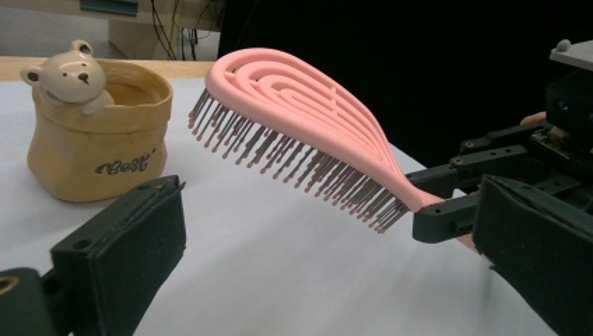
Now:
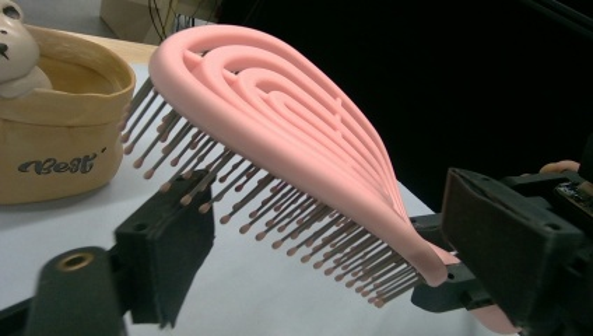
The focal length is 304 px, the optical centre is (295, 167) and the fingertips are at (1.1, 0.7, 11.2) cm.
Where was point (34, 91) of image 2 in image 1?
[104, 107]
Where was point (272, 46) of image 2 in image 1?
[279, 58]
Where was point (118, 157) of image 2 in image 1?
[164, 156]
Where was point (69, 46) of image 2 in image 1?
[116, 70]
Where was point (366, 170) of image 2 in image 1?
[358, 137]
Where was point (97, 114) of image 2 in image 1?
[148, 120]
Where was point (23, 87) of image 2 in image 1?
[97, 105]
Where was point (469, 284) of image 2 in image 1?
[454, 216]
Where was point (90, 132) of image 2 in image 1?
[143, 136]
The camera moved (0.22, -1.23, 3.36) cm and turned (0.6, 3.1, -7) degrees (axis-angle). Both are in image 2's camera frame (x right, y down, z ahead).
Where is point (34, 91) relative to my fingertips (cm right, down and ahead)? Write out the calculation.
In image 1: (104, 107)
Lens distortion: small
With the camera's turn undone = (104, 107) rotated by (-0.6, -3.1, 7) degrees = (90, 84)
Parallax in x = 90 - 34 = 56 px
Pixels from centre = 90 - 295 = -205 px
Depth = (focal length · move right - pixels from centre · move ahead) / parallax = (304 · 0.22 - (-205) · 3.36) / 56 = (66.88 - (-688.8)) / 56 = 755.68 / 56 = 13.5 cm
Right of the camera = (x - centre x) · depth / focal length = (34 - 295) · 13.5 / 304 = -11.6 cm
Down from the camera = (y - centre y) · depth / focal length = (91 - 167) · 13.5 / 304 = -3.4 cm
From the fingertips = (right, down, depth) - fingertips = (-11.6, -3.4, 13.5) - (1.1, 0.7, 11.2) = (-12.7, -4.1, 2.3) cm
Between the fingers? no
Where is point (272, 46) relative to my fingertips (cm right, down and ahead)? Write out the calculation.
In image 1: (279, 58)
Lens distortion: too large to triangulate
Depth ≈ 10.0 cm
Right of the camera = (x - centre x) · depth / focal length = (272 - 295) · 10.0 / 304 = -0.8 cm
Down from the camera = (y - centre y) · depth / focal length = (46 - 167) · 10.0 / 304 = -4.0 cm
From the fingertips = (right, down, depth) - fingertips = (-0.8, -4.0, 10.0) - (1.1, 0.7, 11.2) = (-1.9, -4.7, -1.2) cm
Between the fingers? no
